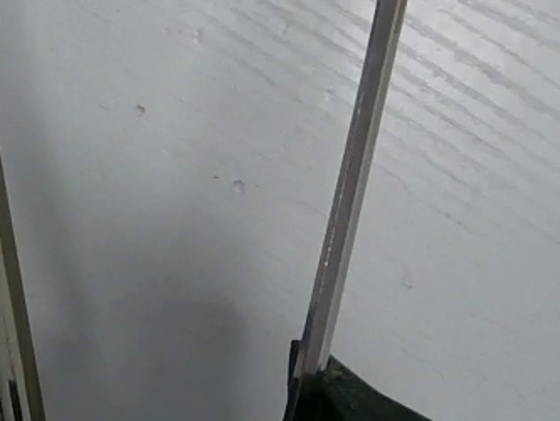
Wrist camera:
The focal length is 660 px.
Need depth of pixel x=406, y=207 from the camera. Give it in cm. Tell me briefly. 19 cm from the camera.
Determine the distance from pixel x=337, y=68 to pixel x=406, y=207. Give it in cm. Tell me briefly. Roughly 4 cm in a straight line.
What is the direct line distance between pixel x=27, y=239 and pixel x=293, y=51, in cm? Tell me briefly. Roughly 9 cm in a straight line.
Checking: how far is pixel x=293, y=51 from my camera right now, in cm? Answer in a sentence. It's roughly 18 cm from the lens.
